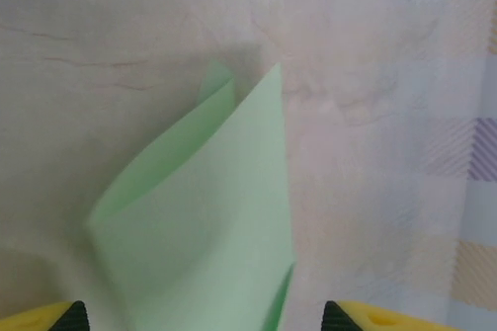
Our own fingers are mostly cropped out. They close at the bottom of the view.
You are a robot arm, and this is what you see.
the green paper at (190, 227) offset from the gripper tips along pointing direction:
1.5 in
